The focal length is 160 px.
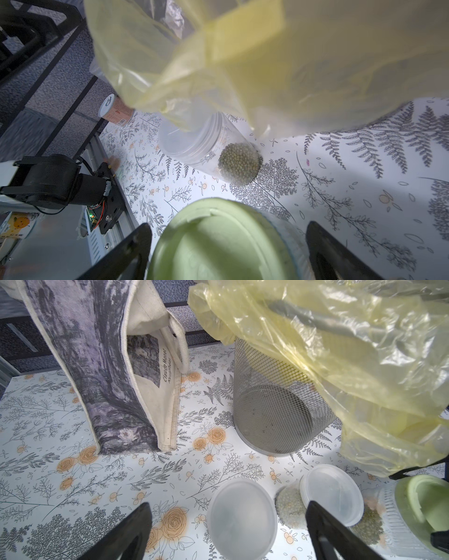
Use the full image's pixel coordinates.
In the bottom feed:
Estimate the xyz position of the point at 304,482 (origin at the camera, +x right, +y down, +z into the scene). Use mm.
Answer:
(98, 74, 198)

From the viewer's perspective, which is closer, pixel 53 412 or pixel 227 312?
pixel 227 312

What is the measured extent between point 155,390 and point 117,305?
0.481 ft

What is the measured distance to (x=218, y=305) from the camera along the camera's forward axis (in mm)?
126

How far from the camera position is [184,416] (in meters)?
0.383

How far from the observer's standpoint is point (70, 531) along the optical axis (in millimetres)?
253

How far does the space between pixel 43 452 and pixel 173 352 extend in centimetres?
33.9

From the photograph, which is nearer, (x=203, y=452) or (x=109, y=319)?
(x=109, y=319)

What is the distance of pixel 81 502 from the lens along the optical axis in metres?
0.275

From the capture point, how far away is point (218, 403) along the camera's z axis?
0.411 metres

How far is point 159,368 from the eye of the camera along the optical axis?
342mm

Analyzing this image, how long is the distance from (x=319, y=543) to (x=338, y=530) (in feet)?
0.061

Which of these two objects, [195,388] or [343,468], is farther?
[195,388]

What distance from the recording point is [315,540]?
0.281ft

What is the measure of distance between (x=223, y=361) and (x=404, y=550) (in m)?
0.508

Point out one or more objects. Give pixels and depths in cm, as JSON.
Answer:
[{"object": "white-lidded jar", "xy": [242, 517], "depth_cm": 12.1}]

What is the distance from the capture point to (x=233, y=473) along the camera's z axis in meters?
0.317

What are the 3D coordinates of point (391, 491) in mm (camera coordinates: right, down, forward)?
(212, 88, 202)
